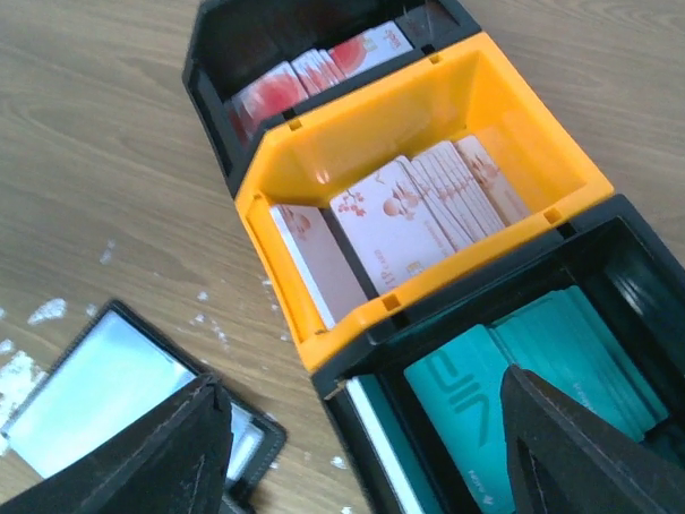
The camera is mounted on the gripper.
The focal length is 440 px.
Is the fingertip distance to the card holder seen at (267, 435) shorter than 0.11 m?
[A] Yes [B] No
B
In the picture from the camera on the wrist, what's the up/down difference between the black bin seen at (255, 26) and the gripper's direction line?
[A] down: 0.07 m [B] up: 0.07 m
B
How far to go forward till I'm level with the black bin seen at (255, 26)?
[A] 0.28 m [B] 0.47 m
A
Tell me which way, left or right, the TCP should go for the black bin seen at (255, 26).
[A] right [B] left
B
